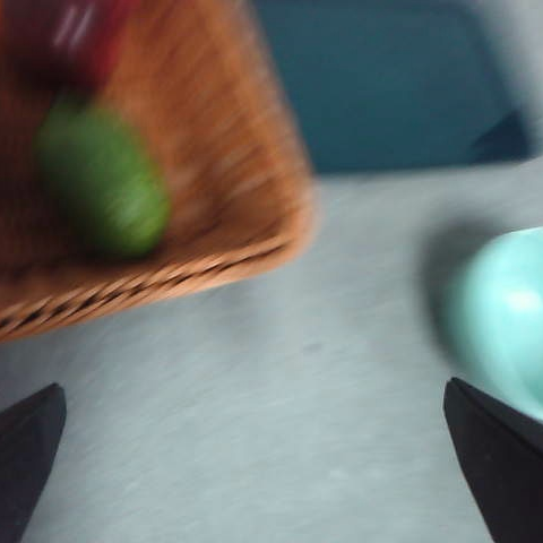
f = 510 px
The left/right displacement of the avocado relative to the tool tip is 68 millimeters left.
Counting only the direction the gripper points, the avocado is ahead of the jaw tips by 119 millimeters.
